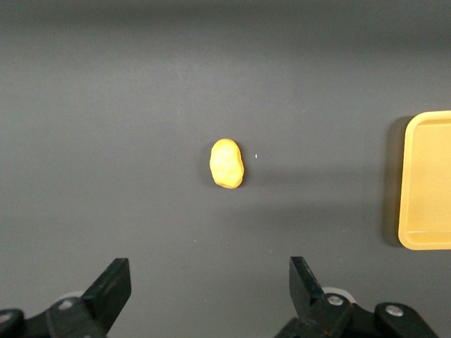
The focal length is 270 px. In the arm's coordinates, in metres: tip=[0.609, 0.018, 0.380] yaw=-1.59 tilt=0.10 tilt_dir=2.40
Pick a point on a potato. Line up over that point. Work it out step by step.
Potato: at (227, 164)
Going straight down, the gripper lands at: (233, 176)
Error right in the image ≈ -0.010 m
Error up in the image ≈ 0.024 m
Image right, in the arm's axes = (cos(yaw), sin(yaw)) = (cos(-1.59), sin(-1.59)) = (-0.019, -1.000)
Image up, in the arm's axes = (-sin(yaw), cos(yaw)) = (1.000, -0.019)
Move = error right * image right + error up * image up = -0.010 * (-0.019, -1.000) + 0.024 * (1.000, -0.019) = (0.024, 0.010) m
Goal = tip + move = (0.609, 0.018) + (0.024, 0.010) = (0.633, 0.028) m
Length of the move = sqrt(0.024^2 + 0.010^2) = 0.026 m
Lined up before the move (within 0.02 m)? 0.026 >= 0.02, so no
